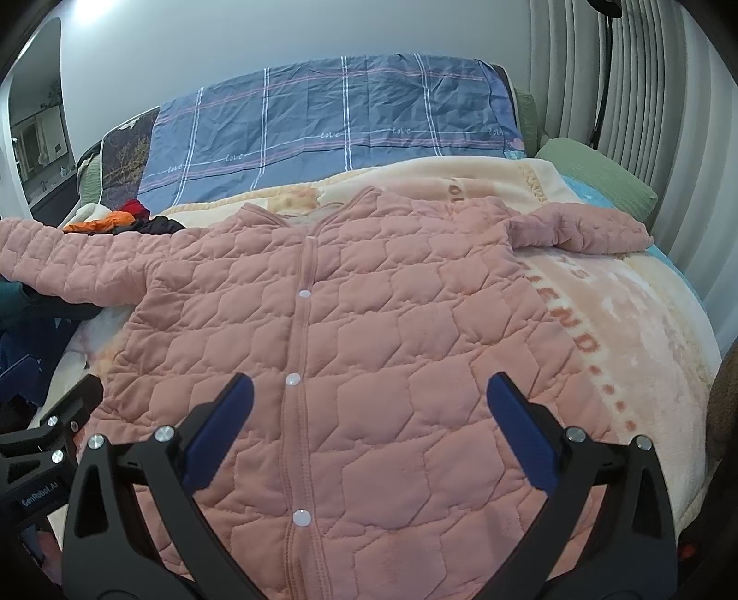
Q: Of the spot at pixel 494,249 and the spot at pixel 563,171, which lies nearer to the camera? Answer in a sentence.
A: Between the spot at pixel 563,171 and the spot at pixel 494,249, the nearer to the camera turns out to be the spot at pixel 494,249.
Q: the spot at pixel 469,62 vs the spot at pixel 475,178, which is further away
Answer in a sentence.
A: Comparing the spot at pixel 469,62 with the spot at pixel 475,178, the object at greater depth is the spot at pixel 469,62.
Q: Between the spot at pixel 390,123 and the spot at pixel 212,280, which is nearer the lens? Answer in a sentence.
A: Of the spot at pixel 212,280 and the spot at pixel 390,123, the shallower in depth is the spot at pixel 212,280.
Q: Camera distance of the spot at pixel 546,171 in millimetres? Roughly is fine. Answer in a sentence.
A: By my estimate, the spot at pixel 546,171 is 598 mm from the camera.
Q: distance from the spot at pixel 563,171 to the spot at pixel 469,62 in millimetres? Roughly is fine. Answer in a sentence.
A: A straight line from the spot at pixel 563,171 to the spot at pixel 469,62 would be 616 mm long.
